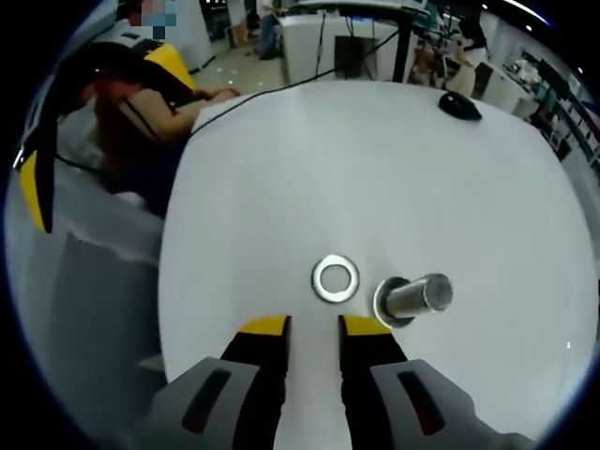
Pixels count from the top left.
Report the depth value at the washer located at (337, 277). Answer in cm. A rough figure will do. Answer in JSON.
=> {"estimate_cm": 14}
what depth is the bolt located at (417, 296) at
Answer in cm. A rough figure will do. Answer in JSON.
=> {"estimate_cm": 8}
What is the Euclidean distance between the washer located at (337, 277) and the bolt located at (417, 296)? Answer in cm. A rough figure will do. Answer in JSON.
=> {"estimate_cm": 7}
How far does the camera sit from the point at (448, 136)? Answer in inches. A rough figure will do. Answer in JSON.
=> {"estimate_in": 8}
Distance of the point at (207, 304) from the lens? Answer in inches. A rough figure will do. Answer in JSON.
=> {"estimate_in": 6}
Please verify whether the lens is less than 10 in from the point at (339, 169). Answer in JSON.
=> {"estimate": true}
